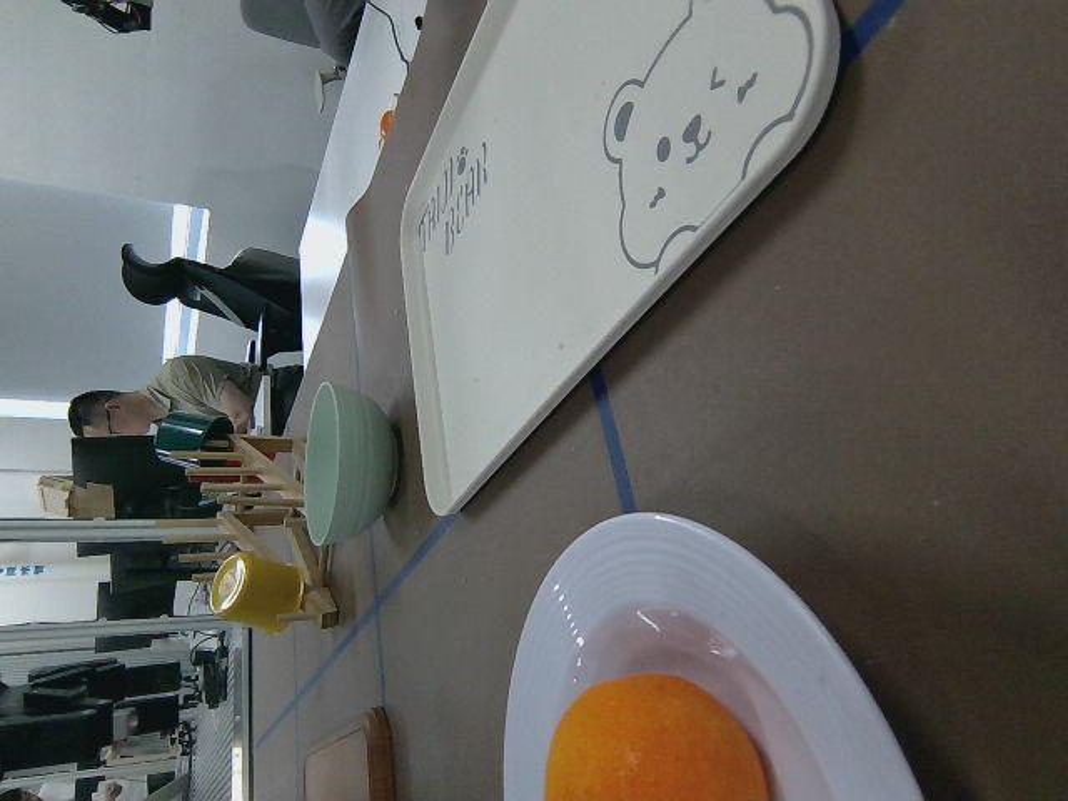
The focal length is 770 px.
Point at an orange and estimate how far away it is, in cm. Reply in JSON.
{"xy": [643, 738], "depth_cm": 22.9}
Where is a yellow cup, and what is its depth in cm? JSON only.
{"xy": [254, 591], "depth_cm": 77.8}
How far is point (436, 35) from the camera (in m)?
0.60
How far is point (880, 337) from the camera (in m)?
0.22
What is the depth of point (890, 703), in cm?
20.9
